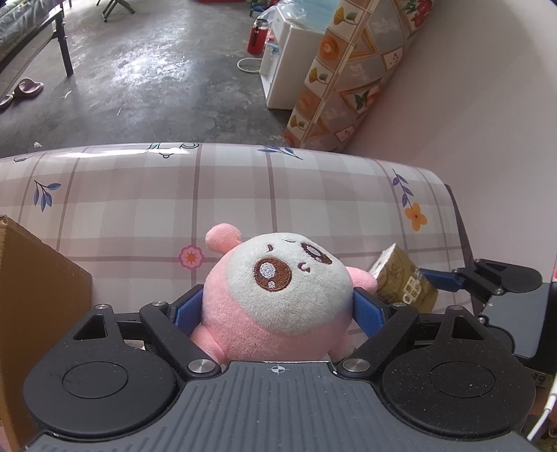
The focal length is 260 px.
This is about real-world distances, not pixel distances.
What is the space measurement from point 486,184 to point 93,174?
0.592 m

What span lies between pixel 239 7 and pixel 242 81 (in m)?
1.032

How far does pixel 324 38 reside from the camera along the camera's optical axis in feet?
1.684

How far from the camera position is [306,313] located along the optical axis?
103 millimetres

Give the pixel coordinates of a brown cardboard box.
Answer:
(38, 296)

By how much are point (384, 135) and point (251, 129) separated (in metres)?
0.441

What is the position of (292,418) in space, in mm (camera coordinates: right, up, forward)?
(3, -40, 45)

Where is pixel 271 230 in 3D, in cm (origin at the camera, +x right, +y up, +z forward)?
(-0.8, -0.1, 23.6)

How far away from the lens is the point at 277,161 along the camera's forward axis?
26.7 cm

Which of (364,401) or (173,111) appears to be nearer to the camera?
(364,401)

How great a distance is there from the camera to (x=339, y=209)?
0.855 feet

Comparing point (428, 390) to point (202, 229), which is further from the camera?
point (202, 229)

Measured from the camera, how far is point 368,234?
258mm

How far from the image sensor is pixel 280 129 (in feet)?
2.887

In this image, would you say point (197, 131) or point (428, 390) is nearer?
point (428, 390)

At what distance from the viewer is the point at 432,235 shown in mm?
280

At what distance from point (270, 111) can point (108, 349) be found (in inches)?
38.23

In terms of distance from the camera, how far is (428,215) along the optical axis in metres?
0.289
